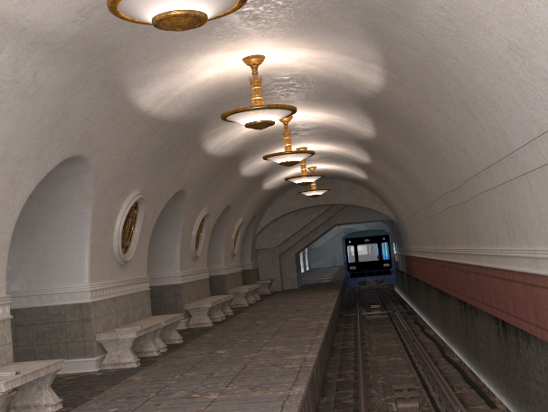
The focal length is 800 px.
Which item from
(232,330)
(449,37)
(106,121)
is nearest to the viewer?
(449,37)

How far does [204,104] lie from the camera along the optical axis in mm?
12317

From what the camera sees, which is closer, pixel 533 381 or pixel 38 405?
pixel 38 405

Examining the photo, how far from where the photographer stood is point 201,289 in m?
19.4

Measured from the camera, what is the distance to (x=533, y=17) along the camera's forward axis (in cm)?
533

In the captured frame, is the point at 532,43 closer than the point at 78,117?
Yes

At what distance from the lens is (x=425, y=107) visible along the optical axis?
33.8ft

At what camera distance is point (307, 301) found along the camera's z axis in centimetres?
2273

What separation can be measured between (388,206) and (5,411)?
21.6m

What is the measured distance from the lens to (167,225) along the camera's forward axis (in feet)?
56.2

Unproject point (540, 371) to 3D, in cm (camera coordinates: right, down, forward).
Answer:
(296, 184, 905)

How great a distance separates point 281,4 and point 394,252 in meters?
29.6

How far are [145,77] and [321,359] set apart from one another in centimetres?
498

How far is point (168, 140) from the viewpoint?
12792 mm

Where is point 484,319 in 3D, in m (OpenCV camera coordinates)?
(3.31, 1.78, 12.79)

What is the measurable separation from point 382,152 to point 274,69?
642 cm

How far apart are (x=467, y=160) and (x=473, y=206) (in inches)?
52.1

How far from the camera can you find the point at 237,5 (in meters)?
5.85

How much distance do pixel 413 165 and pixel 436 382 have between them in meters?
4.08

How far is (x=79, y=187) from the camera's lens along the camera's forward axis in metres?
10.9

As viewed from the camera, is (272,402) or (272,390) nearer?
(272,402)

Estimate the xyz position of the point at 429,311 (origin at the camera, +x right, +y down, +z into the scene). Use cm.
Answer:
(436, 294, 2266)

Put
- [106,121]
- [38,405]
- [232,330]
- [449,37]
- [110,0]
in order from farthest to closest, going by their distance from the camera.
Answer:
[232,330]
[106,121]
[38,405]
[449,37]
[110,0]
